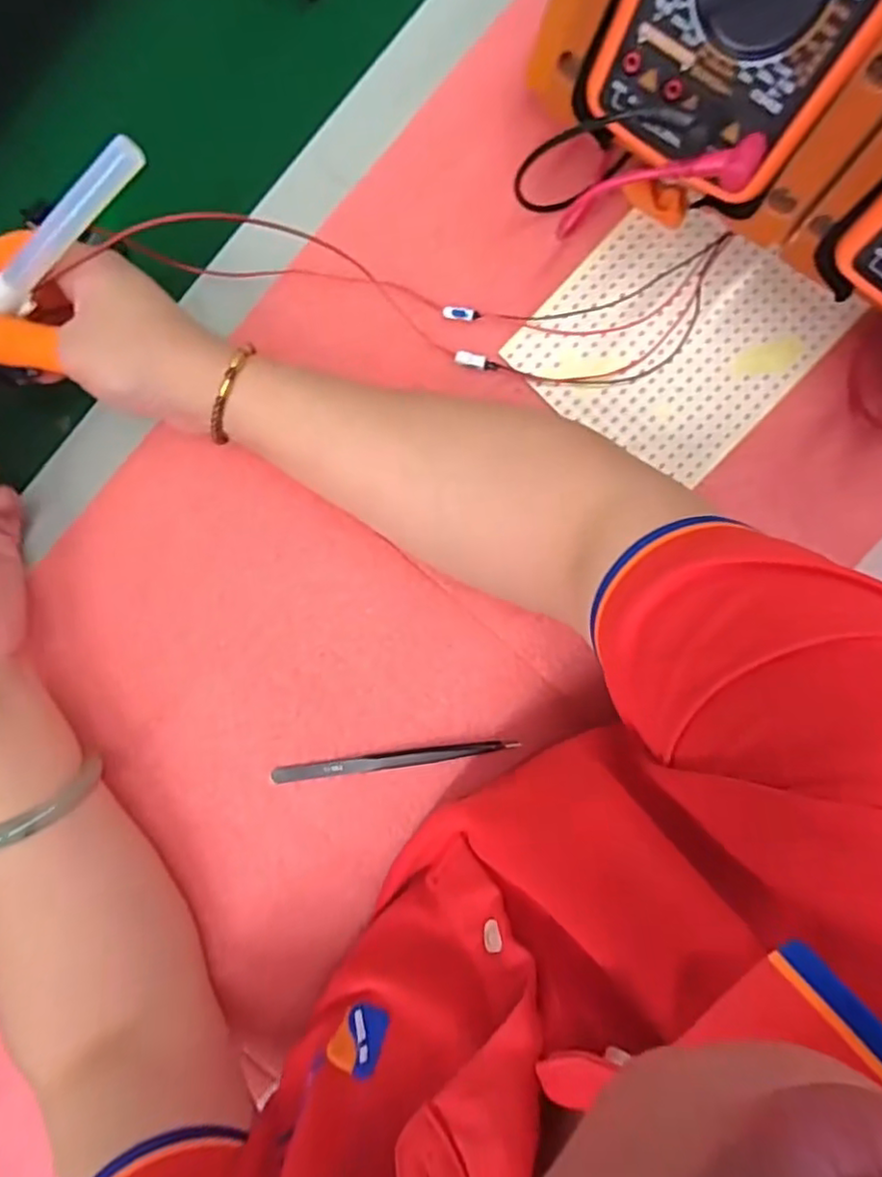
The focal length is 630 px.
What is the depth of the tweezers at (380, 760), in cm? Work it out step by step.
Opposite edges: (271, 776), (517, 742)
Physical size across the line of sight ≈ 13.5 cm
Size in pixels = sqrt((517 - 271)^2 + (776 - 742)^2) = 248 px
Depth = focal length * physical size / size in pixels = 630 * 13.5 / 248 = 34.3 cm
